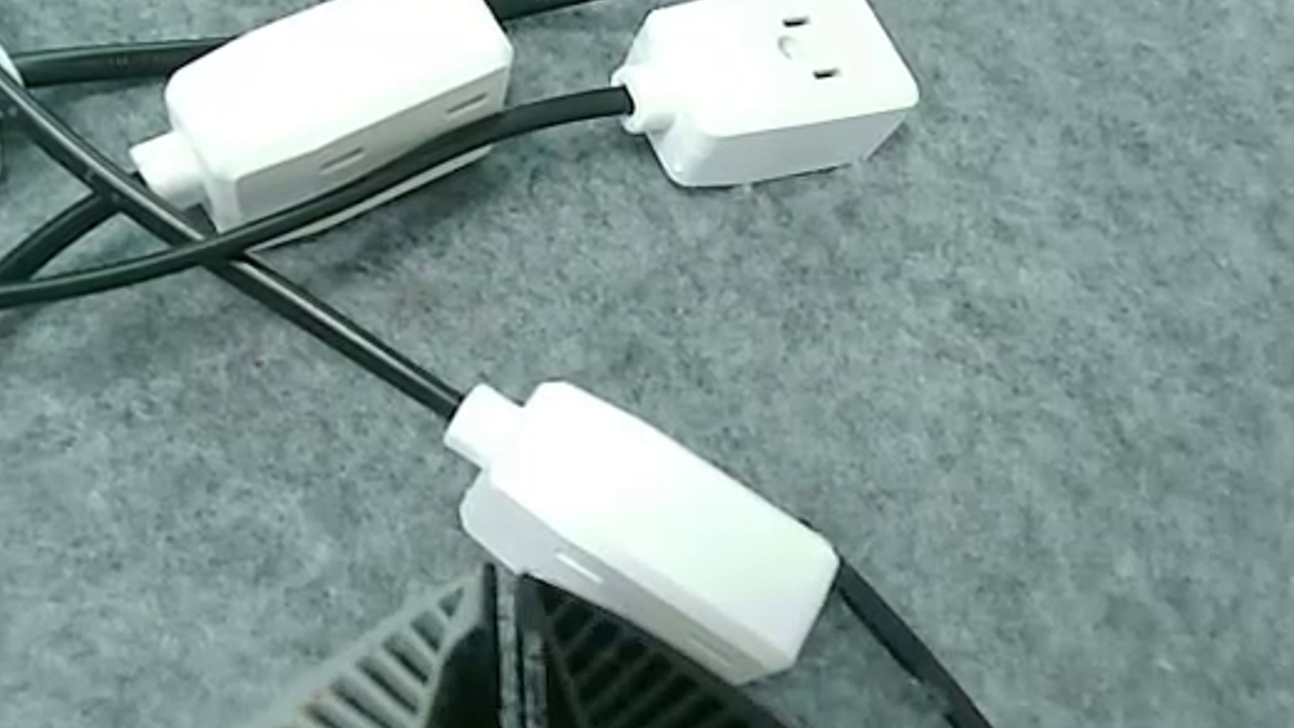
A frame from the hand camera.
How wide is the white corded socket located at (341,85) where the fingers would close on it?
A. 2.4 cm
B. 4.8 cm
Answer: A.
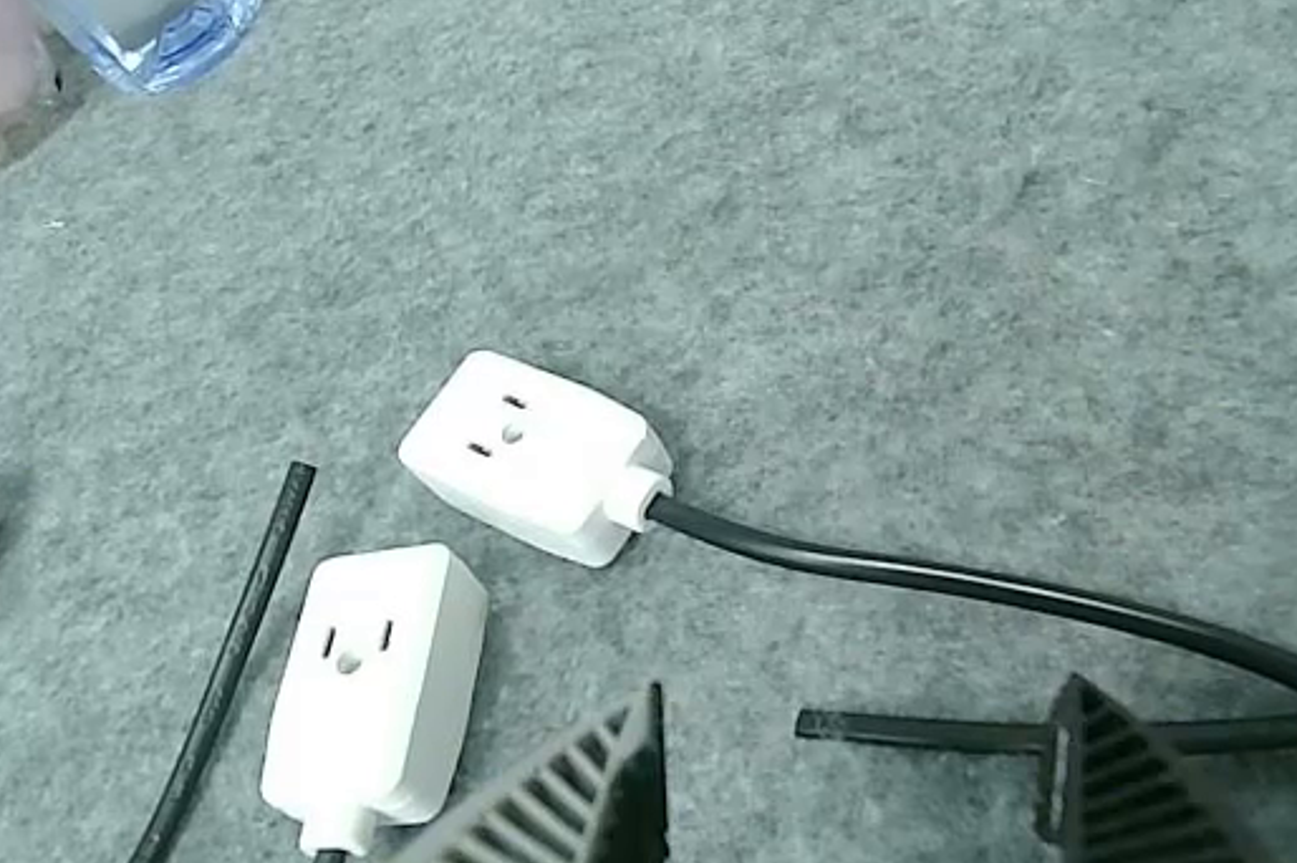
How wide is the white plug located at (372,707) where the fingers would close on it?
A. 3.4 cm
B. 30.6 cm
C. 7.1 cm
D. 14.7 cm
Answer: A.
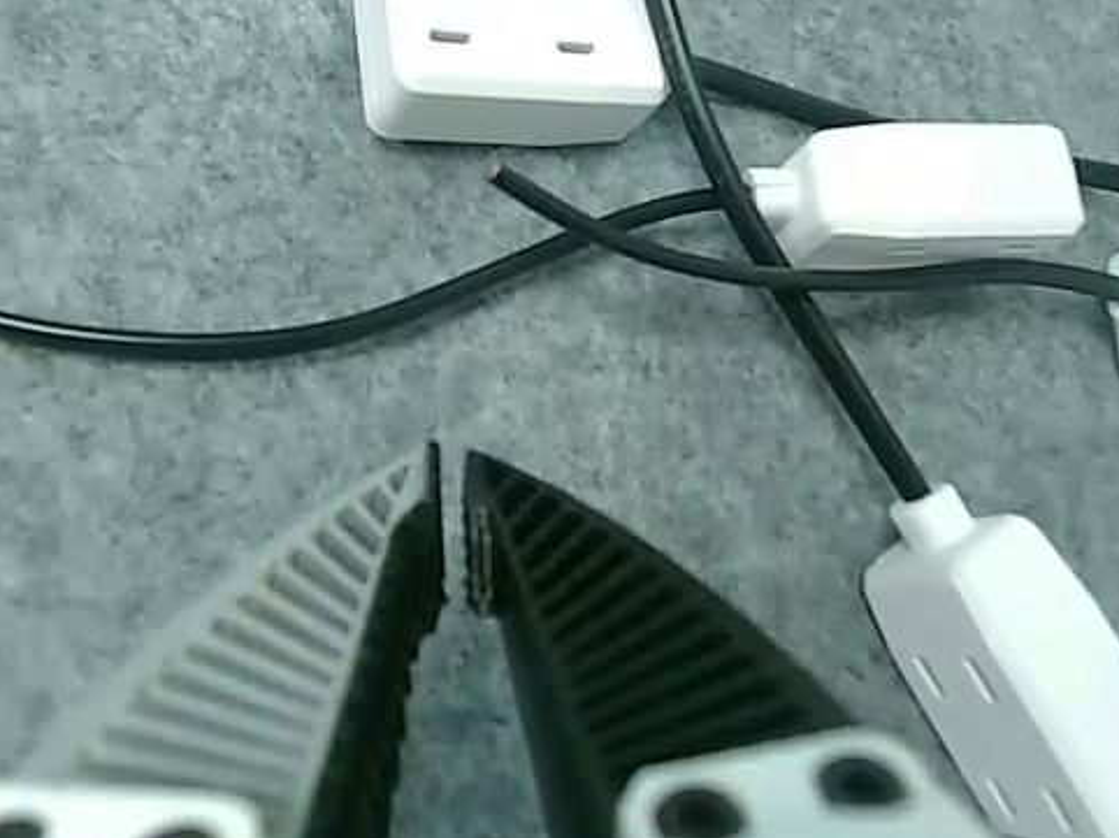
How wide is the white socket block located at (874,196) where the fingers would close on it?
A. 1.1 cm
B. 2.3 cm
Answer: B.
